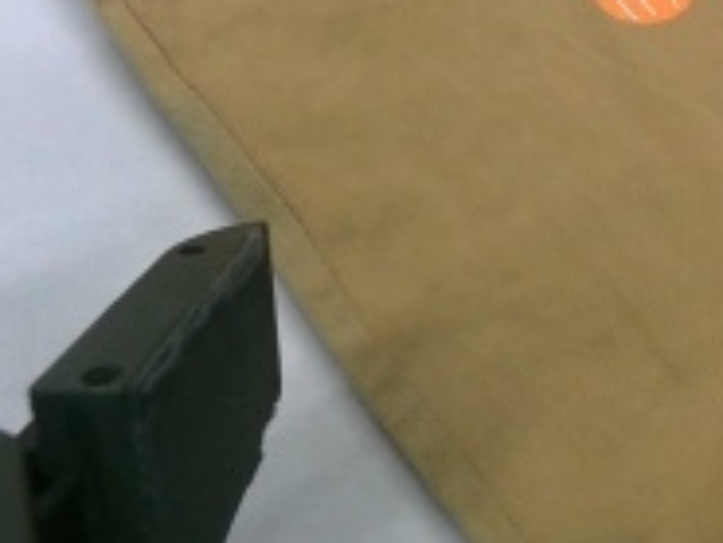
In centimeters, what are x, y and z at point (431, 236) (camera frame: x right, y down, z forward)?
(1.3, -0.6, 15.1)

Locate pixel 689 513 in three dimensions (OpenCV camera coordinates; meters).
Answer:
(0.055, 0.040, 0.137)

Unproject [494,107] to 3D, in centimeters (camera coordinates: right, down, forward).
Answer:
(2.6, -3.2, 16.3)

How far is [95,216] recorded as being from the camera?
14.5 centimetres

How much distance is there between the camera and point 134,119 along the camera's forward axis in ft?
0.500

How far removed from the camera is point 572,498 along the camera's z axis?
0.136 metres

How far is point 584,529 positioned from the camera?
0.439 ft

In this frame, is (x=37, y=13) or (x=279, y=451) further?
(x=37, y=13)

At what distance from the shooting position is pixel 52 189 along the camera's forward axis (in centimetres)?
14.6

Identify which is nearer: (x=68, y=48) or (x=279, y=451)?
(x=279, y=451)

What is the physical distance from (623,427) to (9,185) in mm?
109

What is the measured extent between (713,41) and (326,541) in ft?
0.433

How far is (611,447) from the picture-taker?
14.0 centimetres

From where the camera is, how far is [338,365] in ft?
0.461

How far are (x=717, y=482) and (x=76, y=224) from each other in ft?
0.376

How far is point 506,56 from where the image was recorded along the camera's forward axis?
168mm

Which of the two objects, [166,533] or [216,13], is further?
[216,13]

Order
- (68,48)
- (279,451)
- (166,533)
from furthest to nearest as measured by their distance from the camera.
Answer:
(68,48) > (279,451) > (166,533)

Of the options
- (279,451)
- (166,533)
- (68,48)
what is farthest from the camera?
(68,48)

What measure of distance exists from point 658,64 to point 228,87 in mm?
89

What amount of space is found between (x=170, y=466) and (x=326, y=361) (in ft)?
0.223

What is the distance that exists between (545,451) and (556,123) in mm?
65

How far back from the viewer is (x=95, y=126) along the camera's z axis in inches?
5.95
